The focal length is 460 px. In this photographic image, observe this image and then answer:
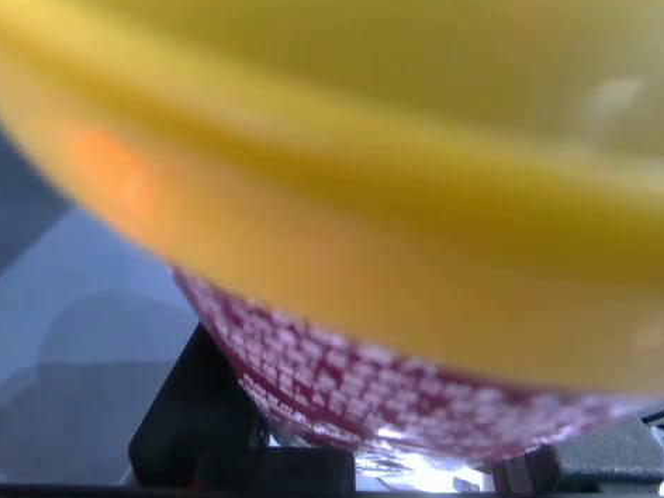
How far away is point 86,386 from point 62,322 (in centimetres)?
4.3

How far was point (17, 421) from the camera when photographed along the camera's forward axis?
22.9 centimetres

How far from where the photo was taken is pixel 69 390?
24.5 centimetres

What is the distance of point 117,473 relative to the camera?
0.744 ft

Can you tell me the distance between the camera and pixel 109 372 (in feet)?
0.841

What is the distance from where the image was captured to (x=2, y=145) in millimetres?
334

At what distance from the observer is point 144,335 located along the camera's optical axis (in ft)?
0.904

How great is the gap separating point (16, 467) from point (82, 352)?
0.063 meters

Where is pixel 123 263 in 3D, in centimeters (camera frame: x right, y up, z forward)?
(-13.7, -1.0, 30.2)

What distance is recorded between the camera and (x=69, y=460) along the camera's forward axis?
0.736ft

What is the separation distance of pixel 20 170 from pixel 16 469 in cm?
20.5

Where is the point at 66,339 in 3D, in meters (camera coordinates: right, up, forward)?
(-0.152, -0.052, 0.261)

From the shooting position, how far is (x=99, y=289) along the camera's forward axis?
0.937 ft

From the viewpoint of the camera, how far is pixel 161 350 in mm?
272

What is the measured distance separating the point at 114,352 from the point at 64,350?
0.026 m

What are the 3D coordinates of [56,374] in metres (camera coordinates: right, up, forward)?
(-0.149, -0.068, 0.248)
